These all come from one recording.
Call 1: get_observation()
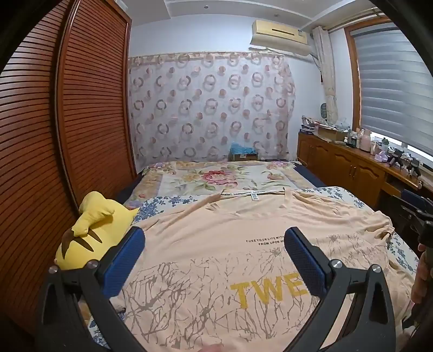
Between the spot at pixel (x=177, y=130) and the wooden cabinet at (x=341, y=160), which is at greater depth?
the spot at pixel (x=177, y=130)

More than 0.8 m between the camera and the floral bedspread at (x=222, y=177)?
yes

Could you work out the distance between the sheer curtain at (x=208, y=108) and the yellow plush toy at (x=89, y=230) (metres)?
around 1.92 m

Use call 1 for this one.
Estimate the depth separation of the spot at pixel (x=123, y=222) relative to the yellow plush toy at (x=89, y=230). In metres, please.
around 0.12 m

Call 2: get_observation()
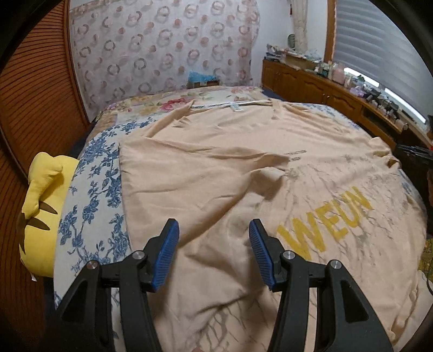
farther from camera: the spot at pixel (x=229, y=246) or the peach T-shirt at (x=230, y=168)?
the peach T-shirt at (x=230, y=168)

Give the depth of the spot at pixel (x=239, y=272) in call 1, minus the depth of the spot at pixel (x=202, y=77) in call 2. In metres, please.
-1.45 m

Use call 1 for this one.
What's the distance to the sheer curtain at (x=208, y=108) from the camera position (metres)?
around 1.97 m

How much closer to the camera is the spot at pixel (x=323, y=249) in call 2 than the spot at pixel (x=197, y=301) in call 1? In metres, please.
0.06 m

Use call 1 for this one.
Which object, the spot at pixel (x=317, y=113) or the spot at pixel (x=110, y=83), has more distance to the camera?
the spot at pixel (x=317, y=113)

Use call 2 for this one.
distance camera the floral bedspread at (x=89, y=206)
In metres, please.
around 0.16 m

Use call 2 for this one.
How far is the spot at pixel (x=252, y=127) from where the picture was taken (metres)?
around 0.27 m

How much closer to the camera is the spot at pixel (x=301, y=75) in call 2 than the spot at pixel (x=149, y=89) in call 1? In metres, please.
0.47 m

